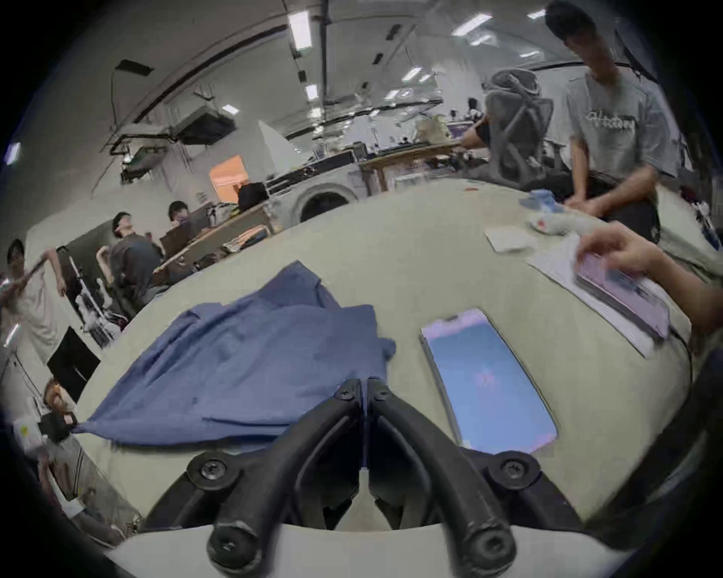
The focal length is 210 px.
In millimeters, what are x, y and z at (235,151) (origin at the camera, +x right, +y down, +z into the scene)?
(-3516, -3831, 4477)

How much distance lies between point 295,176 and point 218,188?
5701 mm

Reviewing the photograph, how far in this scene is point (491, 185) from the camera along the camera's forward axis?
0.624m

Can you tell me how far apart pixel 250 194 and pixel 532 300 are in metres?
1.458

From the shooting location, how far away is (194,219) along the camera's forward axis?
1.272m

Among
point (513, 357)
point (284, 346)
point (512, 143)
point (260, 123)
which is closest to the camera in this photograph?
point (513, 357)

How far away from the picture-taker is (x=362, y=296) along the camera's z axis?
0.991 ft

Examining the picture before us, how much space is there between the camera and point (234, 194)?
5.113m

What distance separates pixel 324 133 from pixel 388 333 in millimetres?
8483

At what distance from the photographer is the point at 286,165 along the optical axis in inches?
236.39

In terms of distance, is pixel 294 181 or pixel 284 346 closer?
pixel 284 346

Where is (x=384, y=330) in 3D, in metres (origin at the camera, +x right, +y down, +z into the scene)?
(0.025, 0.045, 0.232)

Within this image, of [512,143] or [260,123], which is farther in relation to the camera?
[260,123]

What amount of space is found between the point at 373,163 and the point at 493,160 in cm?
72.7

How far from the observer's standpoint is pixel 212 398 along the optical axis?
6.10 inches

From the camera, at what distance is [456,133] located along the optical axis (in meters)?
1.332

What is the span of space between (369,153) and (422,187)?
65.3 centimetres

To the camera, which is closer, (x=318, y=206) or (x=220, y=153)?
(x=318, y=206)

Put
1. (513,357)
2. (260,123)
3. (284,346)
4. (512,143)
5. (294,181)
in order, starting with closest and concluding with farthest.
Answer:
(513,357) → (284,346) → (512,143) → (294,181) → (260,123)

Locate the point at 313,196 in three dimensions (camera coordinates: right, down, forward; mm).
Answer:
(-302, -586, 1246)

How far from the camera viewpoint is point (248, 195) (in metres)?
1.159

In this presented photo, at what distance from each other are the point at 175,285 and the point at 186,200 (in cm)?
526.2

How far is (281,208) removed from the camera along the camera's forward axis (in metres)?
1.234
